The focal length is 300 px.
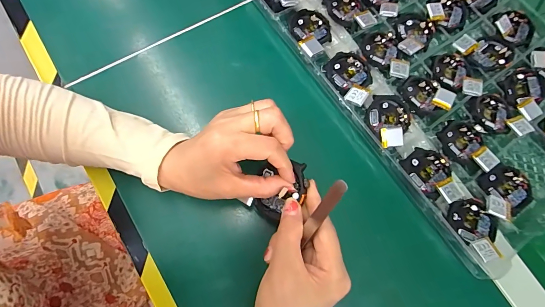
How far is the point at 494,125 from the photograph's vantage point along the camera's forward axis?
349 millimetres

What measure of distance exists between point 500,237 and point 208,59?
38.0 cm

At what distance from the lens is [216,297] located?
0.295 m

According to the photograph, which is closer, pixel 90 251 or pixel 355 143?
pixel 355 143

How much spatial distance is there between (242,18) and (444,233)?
1.098ft

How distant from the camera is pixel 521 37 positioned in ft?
1.270

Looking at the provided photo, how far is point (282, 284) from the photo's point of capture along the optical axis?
8.41 inches

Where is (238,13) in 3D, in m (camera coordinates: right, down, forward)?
(-0.042, -0.174, 0.370)

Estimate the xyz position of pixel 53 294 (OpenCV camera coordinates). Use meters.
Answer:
(-0.253, 0.163, 0.343)

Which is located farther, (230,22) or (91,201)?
(91,201)

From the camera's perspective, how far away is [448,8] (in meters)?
0.393

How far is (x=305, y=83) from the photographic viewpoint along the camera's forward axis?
0.345 metres

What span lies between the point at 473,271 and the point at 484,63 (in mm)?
249

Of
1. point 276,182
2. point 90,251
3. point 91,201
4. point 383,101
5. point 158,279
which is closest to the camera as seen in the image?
point 276,182

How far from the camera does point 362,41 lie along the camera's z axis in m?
0.365

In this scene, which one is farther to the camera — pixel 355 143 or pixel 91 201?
pixel 91 201

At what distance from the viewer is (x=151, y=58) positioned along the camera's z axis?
347mm

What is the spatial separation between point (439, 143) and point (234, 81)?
24.7cm

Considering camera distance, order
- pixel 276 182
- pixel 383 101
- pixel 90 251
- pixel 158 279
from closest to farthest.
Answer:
pixel 276 182
pixel 158 279
pixel 383 101
pixel 90 251

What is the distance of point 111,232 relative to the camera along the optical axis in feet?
1.477

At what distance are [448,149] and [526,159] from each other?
101 millimetres

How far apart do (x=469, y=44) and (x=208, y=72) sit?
0.329m

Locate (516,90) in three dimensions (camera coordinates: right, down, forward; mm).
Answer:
(304, -78, 370)
